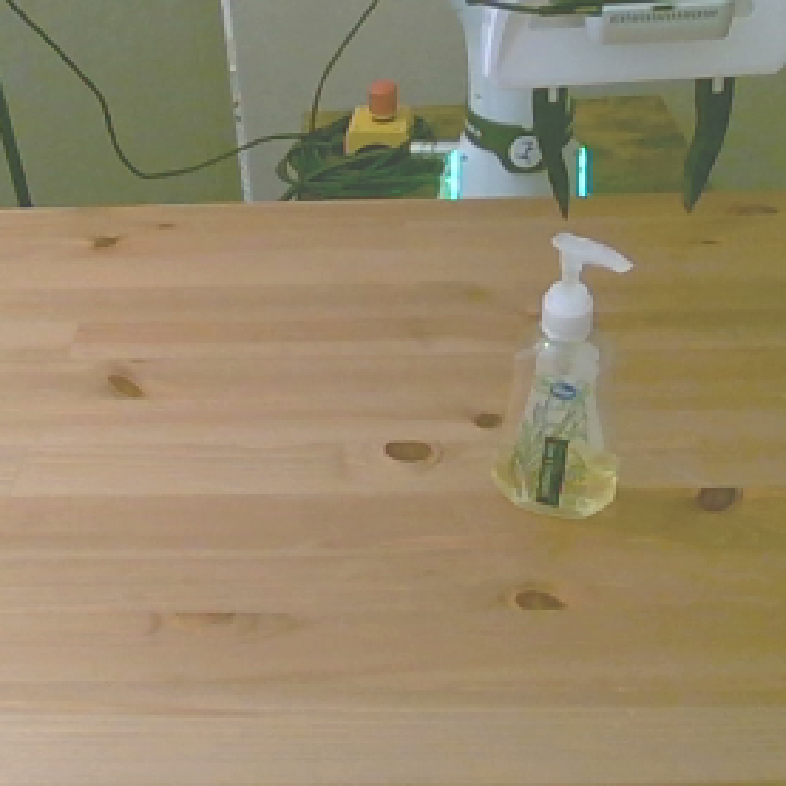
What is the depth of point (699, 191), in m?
0.767
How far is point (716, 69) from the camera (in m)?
0.720
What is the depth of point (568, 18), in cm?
70.8
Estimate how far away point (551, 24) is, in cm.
71.0
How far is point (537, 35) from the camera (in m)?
0.710
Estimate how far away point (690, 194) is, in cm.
76.8
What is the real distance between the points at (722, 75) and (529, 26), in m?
0.133
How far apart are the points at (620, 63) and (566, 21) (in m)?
0.045
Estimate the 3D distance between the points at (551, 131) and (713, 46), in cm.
11.4
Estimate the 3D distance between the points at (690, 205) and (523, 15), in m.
0.183
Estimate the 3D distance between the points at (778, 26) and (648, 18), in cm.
8.2
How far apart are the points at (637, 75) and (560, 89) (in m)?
0.049
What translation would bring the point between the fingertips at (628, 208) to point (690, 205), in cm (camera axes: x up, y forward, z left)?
0.1, -1.3, -4.0
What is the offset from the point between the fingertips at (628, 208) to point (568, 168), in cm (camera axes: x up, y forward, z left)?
2.5, -2.5, 4.7
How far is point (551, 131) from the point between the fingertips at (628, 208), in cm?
8.6
